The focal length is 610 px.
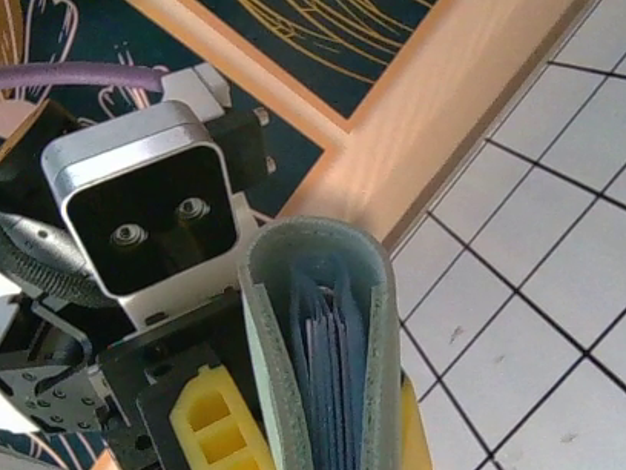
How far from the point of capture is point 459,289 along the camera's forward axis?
0.56 m

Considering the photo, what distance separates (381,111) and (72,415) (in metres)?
0.53

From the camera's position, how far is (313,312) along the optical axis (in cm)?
9.1

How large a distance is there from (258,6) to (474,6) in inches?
9.67

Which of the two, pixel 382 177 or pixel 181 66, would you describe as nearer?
pixel 181 66

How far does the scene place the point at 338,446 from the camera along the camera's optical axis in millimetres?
77

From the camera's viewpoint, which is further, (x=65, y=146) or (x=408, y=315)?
(x=408, y=315)

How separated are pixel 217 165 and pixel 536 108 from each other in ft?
1.76

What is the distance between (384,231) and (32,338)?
0.54 m

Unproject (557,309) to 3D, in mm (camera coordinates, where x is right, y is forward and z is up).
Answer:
(186, 450, -56)

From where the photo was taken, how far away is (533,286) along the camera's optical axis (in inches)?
19.09

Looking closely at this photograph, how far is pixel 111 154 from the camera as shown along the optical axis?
0.15m

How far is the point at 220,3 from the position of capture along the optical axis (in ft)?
2.16

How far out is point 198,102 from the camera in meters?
0.18

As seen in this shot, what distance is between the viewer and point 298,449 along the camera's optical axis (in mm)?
75

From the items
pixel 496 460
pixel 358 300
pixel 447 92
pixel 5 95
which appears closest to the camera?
pixel 358 300

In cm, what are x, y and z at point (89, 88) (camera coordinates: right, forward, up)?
(-23.2, 65.5, 15.1)

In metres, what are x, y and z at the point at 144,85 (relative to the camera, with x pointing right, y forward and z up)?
(-0.055, 0.207, 0.049)

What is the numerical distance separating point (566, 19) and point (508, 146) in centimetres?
16.8

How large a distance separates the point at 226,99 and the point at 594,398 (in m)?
0.32

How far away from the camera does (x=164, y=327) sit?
187 mm

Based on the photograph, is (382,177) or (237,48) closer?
(237,48)

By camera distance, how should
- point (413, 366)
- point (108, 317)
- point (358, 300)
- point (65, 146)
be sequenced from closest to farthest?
point (358, 300), point (65, 146), point (108, 317), point (413, 366)
